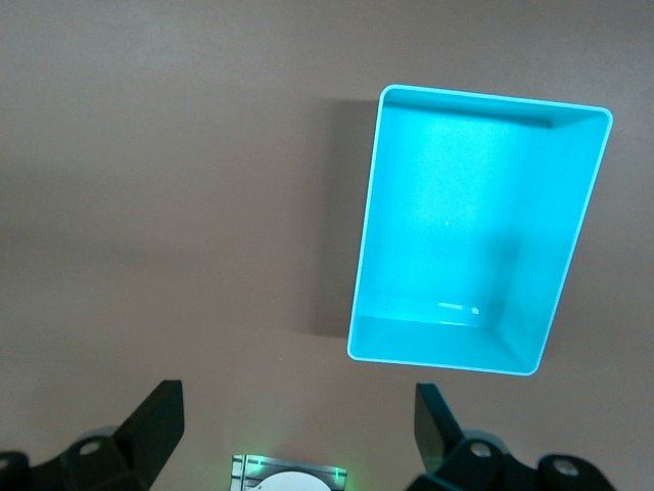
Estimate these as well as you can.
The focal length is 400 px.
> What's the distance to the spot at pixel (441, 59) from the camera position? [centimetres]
It's 48.2 centimetres away.
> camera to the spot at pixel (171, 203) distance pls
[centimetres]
Close to 54.1 centimetres.
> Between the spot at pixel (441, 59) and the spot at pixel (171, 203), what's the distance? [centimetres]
Best guess: 39.7 centimetres.
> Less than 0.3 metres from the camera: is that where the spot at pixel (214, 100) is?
no
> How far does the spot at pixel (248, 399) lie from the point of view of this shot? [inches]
Its depth is about 25.0 inches.
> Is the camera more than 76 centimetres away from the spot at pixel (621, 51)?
no
